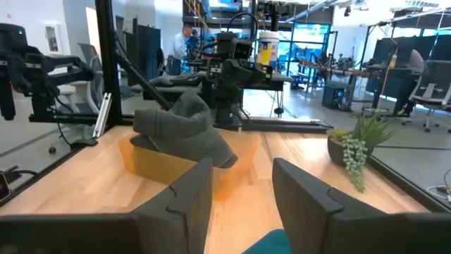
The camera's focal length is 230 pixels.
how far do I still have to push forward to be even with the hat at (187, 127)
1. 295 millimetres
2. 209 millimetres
1. 295 millimetres
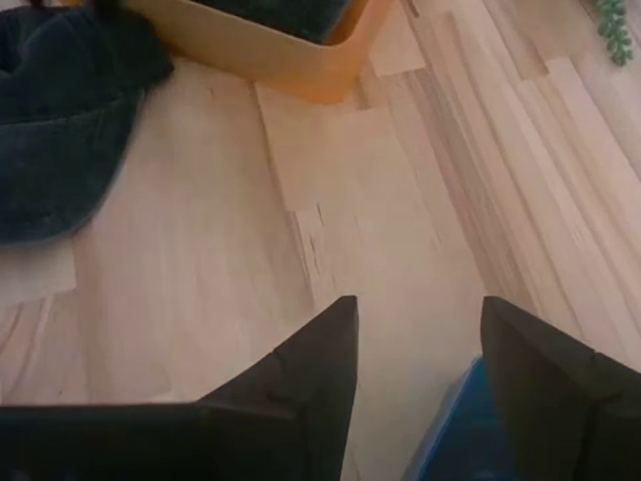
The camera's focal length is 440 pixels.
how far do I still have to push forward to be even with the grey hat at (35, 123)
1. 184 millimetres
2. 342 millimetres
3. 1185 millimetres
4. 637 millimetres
1. 184 millimetres
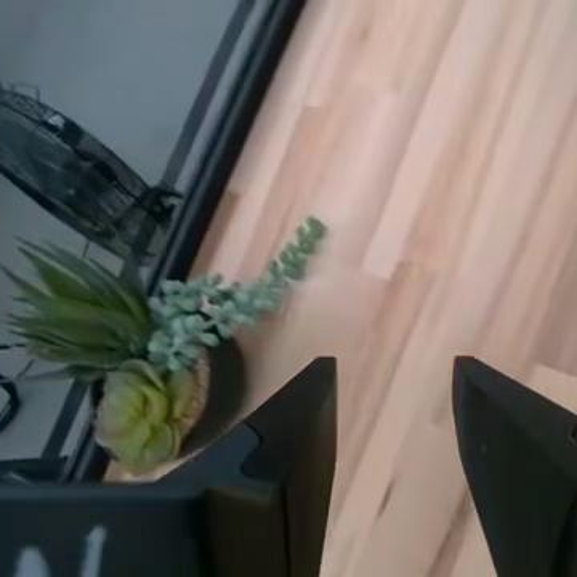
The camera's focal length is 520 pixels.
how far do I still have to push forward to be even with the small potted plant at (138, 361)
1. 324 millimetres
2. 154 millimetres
2. 154 millimetres
